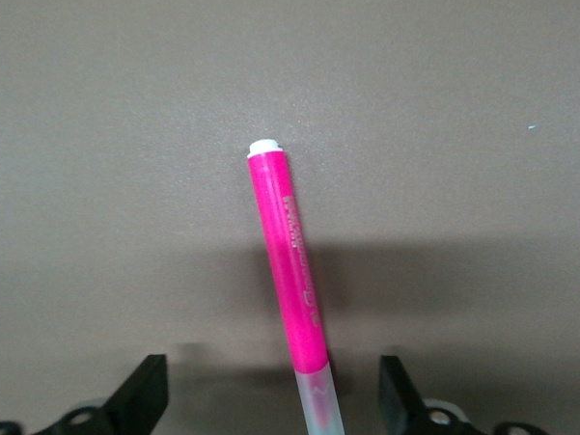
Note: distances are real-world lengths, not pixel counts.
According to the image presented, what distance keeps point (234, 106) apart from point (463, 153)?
0.095 m

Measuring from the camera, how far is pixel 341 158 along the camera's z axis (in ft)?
0.501

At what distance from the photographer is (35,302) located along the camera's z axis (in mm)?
168

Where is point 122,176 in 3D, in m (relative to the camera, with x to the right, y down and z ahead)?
(-0.072, -0.018, 0.161)

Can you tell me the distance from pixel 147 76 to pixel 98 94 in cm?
2.2

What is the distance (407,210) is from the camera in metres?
0.152

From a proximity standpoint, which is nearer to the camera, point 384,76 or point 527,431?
point 527,431

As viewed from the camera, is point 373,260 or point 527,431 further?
point 373,260

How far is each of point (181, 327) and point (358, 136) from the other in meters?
0.111

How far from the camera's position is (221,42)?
0.153 m

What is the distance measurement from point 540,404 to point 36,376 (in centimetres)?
22.3

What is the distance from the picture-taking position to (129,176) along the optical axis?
160 millimetres

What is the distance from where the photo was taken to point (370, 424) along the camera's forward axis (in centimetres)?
16.1

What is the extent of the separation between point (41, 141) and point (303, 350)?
5.62 inches

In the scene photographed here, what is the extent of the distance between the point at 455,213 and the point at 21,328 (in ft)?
0.645

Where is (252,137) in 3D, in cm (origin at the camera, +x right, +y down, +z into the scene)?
(-1.5, -3.3, 15.5)

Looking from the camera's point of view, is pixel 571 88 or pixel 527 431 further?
pixel 571 88

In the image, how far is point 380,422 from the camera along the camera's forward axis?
0.161 metres

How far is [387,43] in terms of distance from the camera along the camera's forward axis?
148mm

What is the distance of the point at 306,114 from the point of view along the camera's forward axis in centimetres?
15.2

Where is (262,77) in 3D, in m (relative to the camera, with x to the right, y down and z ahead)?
(-0.011, -0.057, 0.153)
